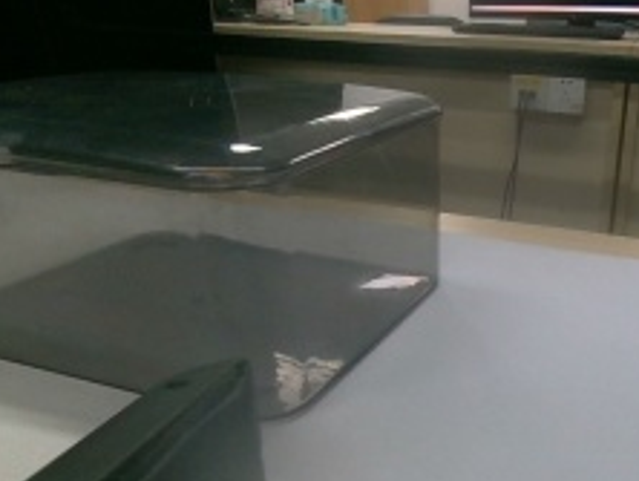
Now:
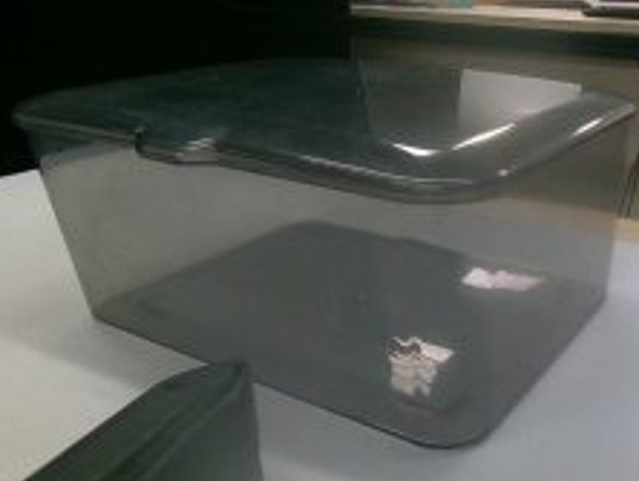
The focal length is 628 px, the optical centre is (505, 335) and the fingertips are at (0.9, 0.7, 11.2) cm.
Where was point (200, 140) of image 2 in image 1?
out of view
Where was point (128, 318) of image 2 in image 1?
out of view
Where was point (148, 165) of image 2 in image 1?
out of view
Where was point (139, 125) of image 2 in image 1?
out of view
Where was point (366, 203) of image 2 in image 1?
[159, 196]
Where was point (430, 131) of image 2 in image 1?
[228, 127]
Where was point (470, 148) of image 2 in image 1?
[264, 140]
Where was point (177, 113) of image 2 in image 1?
out of view
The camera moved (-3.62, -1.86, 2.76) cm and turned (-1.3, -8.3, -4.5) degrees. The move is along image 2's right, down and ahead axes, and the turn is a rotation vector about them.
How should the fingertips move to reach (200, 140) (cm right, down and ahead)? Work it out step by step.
Same point in image 1: out of view, so can't triangulate
Depth: about 21.2 cm
Right of the camera = (x - centre x) * depth / focal length = (200 - 505) * 21.2 / 628 = -10.3 cm
Down from the camera = (y - centre y) * depth / focal length = (140 - 335) * 21.2 / 628 = -6.6 cm
Offset = (right, down, depth) - fingertips = (-10.3, -6.6, 21.2) - (0.9, 0.7, 11.2) = (-11.2, -7.3, 10.0) cm
Is that point where the fingertips would close? no
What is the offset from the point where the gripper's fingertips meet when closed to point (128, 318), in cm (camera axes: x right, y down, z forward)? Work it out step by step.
Same point in image 1: out of view, so can't triangulate
Depth: about 29.2 cm
Right of the camera: about -17.7 cm
Down from the camera: about -0.8 cm
Offset = (right, down, depth) - fingertips = (-17.7, -0.8, 29.2) - (0.9, 0.7, 11.2) = (-18.6, -1.5, 18.0) cm
Is that point where the fingertips would close? no
